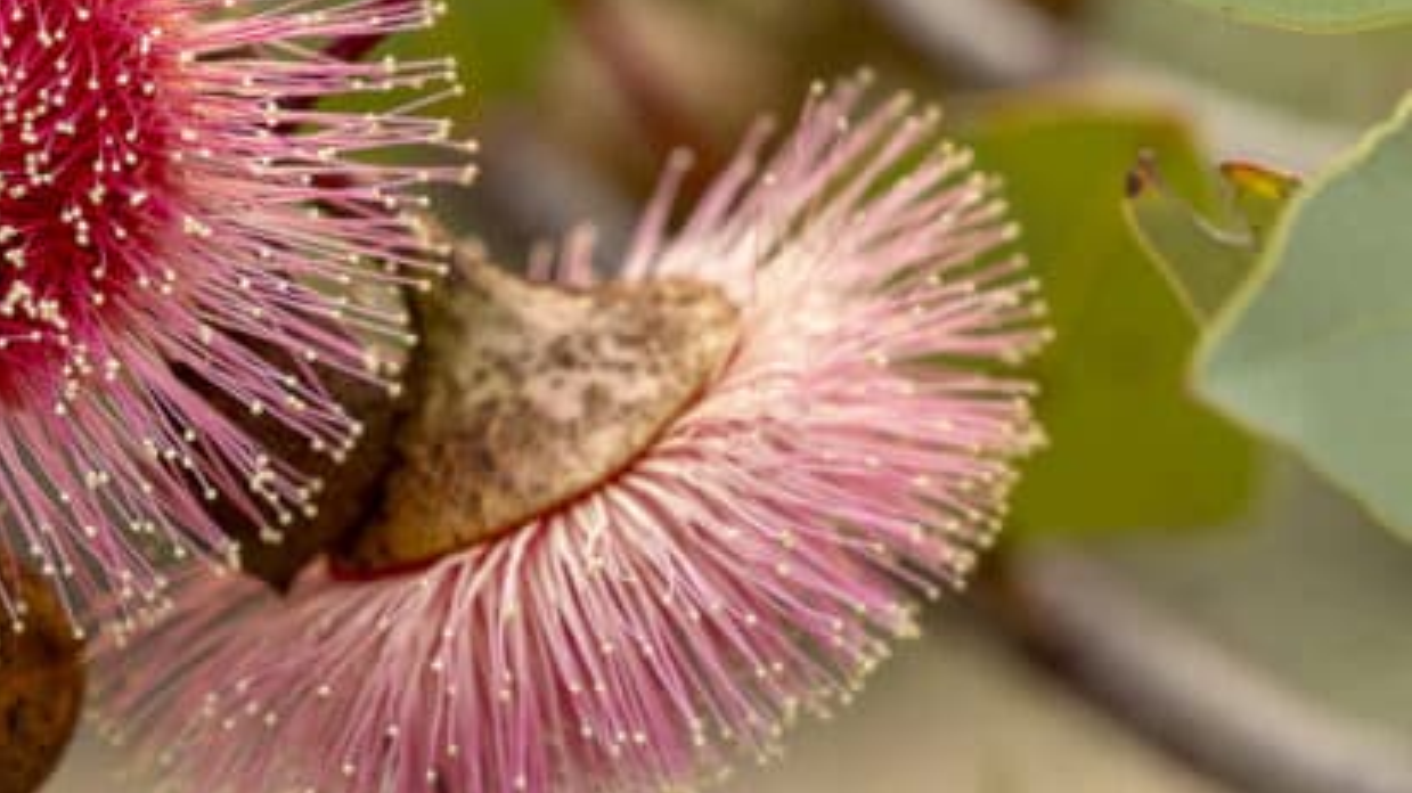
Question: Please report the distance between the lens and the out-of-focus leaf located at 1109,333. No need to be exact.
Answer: 37 cm

